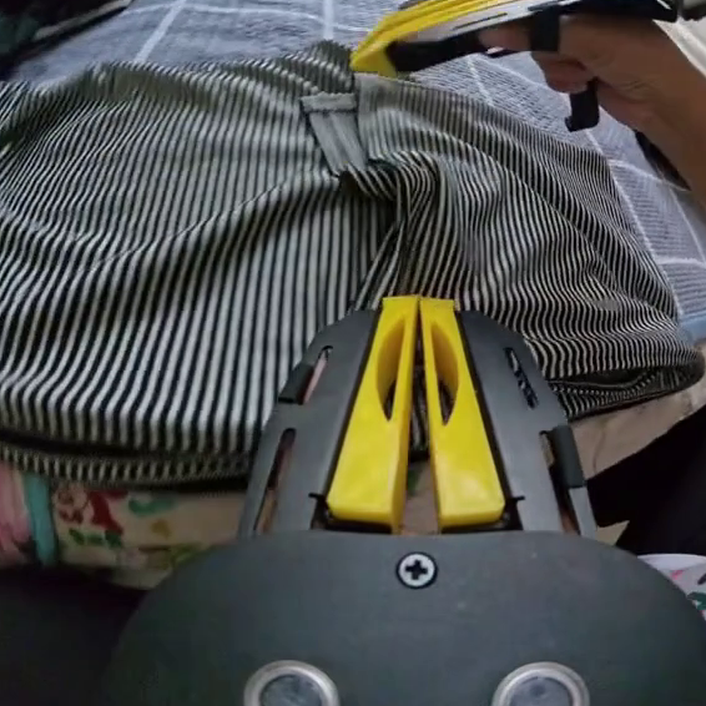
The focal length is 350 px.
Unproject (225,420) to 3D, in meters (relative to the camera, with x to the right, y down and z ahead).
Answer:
(-0.054, 0.029, 0.144)

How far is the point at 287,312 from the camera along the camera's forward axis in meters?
0.178

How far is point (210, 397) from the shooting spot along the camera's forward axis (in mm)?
147

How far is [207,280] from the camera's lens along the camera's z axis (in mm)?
173

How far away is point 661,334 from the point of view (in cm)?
21.4

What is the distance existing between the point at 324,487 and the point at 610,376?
23.1cm

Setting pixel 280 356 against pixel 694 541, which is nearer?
pixel 280 356

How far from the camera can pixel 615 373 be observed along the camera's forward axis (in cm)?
20.6

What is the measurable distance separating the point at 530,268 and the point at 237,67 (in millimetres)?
286

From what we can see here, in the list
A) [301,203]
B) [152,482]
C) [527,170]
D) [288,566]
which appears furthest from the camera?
[527,170]

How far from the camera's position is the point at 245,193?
0.197 meters

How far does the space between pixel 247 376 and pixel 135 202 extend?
0.129 metres

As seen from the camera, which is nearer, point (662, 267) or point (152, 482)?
point (152, 482)

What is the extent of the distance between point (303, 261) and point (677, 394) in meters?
0.383

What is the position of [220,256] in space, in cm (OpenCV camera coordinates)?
(-7.1, -4.8, 17.6)

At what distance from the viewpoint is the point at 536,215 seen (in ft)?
0.751

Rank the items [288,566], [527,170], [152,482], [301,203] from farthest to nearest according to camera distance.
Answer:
[527,170]
[301,203]
[152,482]
[288,566]

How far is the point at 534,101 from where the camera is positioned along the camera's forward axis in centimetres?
35.5

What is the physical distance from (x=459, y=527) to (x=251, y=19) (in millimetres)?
474

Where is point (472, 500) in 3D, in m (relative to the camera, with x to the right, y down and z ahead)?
(0.023, 0.031, 0.065)

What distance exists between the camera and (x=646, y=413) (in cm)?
24.4

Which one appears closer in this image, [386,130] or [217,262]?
[217,262]

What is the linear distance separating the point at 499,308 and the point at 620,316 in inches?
4.67
